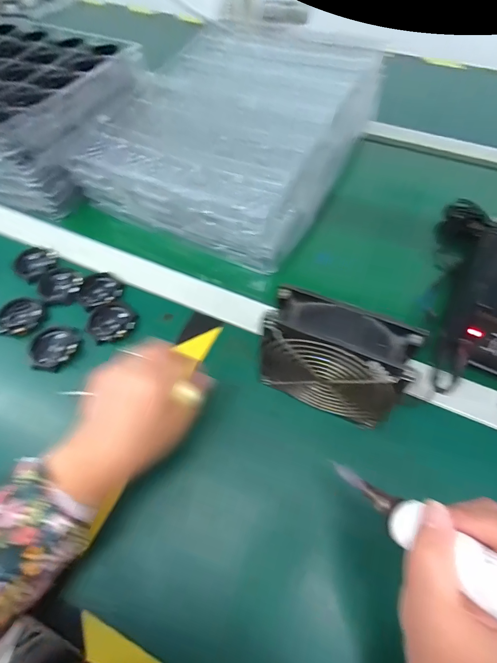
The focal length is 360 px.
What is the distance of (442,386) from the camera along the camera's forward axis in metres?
0.334

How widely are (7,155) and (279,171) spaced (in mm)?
338

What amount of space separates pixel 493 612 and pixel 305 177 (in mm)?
451

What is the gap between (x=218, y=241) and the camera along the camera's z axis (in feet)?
1.511

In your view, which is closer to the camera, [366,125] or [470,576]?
[470,576]

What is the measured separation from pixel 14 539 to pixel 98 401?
0.104m

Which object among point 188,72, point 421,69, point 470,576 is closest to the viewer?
point 470,576

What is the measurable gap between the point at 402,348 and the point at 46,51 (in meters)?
0.725

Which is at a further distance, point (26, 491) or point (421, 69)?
point (421, 69)

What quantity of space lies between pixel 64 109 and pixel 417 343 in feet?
1.746

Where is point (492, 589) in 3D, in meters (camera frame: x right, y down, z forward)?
(0.113, 0.119, 0.164)

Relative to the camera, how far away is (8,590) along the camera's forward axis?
9.47 inches

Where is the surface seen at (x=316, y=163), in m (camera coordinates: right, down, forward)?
(0.092, -0.229, 0.483)

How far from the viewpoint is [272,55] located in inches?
24.01

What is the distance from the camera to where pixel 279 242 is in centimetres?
44.5

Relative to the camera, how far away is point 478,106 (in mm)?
805

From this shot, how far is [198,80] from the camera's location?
588 millimetres

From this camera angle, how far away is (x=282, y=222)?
44.1 cm

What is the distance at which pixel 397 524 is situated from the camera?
0.678ft

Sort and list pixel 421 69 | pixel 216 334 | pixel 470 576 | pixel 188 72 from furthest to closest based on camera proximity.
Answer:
pixel 421 69, pixel 188 72, pixel 216 334, pixel 470 576

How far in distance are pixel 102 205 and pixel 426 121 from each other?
2.697 ft

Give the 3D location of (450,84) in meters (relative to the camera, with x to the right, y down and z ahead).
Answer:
(0.466, -0.569, 0.822)

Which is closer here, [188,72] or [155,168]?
[155,168]
